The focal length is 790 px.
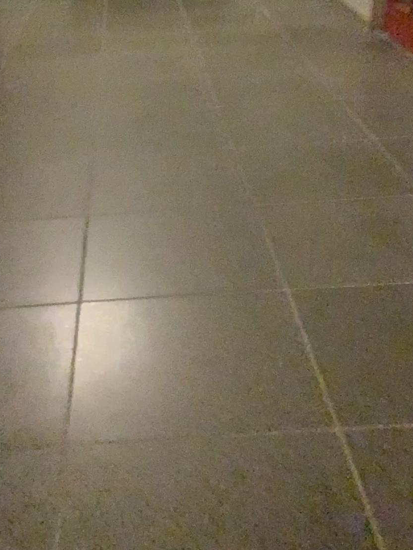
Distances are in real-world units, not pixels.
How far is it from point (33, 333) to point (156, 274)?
0.50 meters

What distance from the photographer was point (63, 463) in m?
1.96

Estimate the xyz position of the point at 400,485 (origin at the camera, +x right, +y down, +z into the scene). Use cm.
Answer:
(44, 48, 190)

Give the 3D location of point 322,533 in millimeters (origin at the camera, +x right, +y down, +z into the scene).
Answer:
(247, 551, 1780)

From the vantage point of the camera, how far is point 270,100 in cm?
443

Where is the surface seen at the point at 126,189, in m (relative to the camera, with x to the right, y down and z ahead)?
(-0.35, -0.37, 3.39)

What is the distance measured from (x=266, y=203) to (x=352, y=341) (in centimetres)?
98

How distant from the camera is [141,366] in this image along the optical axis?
7.51 ft

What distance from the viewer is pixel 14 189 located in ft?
11.2

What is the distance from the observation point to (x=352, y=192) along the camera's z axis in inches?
130

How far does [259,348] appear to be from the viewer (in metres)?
2.36

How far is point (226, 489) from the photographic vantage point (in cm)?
189

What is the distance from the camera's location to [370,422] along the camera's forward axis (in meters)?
2.08

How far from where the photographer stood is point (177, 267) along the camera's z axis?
2781mm
